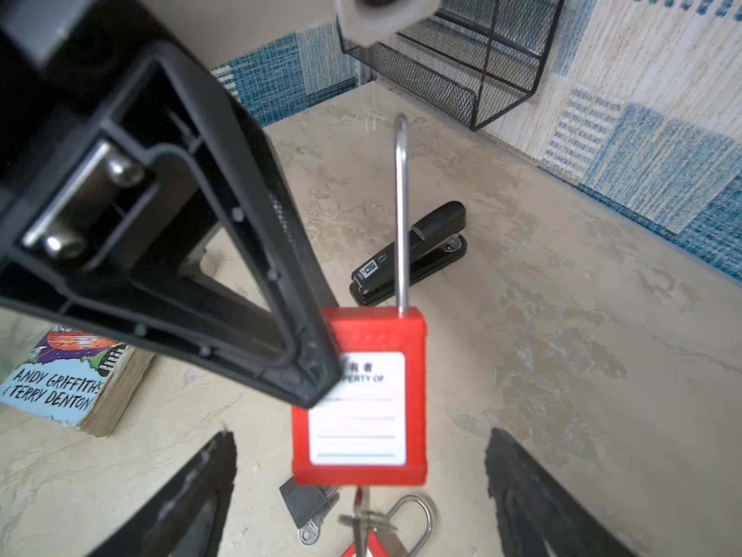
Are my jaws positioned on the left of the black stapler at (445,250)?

Yes

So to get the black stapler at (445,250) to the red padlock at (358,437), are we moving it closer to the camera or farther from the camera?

closer

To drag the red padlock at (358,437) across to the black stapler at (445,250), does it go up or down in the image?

up

